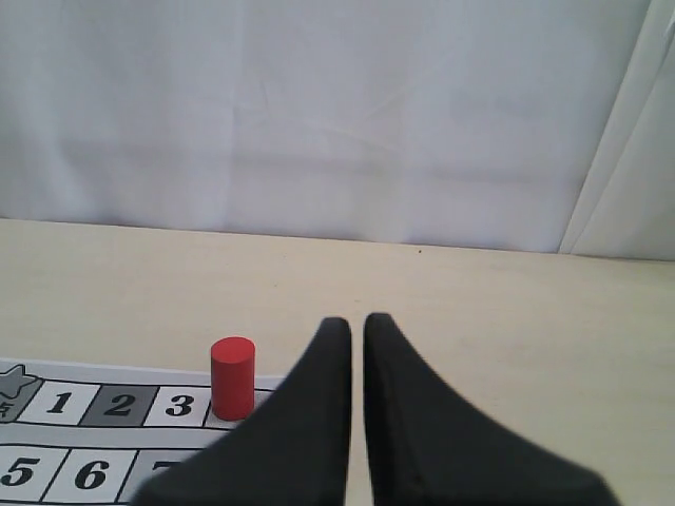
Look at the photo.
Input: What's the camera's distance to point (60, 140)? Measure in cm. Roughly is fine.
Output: 68 cm
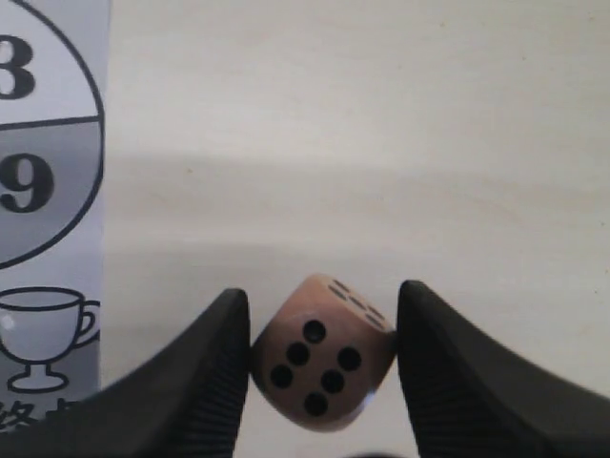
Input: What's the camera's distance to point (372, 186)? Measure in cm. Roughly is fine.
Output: 21 cm
